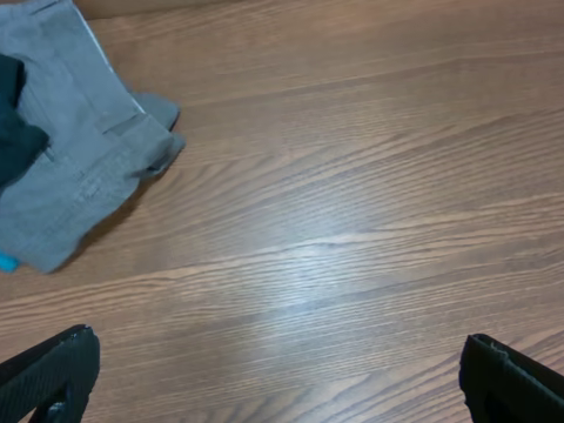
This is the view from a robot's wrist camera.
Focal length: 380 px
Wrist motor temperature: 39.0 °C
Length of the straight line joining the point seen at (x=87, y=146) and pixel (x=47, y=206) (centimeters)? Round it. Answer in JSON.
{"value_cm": 7}
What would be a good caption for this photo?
Crumpled fabric lies at the edge of a mostly bare wooden surface, with black gripper tips in the lower corners.
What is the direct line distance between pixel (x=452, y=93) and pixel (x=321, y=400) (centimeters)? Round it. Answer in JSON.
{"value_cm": 44}
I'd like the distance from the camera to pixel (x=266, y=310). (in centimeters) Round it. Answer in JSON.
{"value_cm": 44}
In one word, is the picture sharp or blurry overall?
Sharp
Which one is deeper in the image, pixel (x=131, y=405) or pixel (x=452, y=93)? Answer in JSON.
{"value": "pixel (x=452, y=93)"}
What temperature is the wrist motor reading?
39.0 °C
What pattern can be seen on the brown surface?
Streaky wood grain
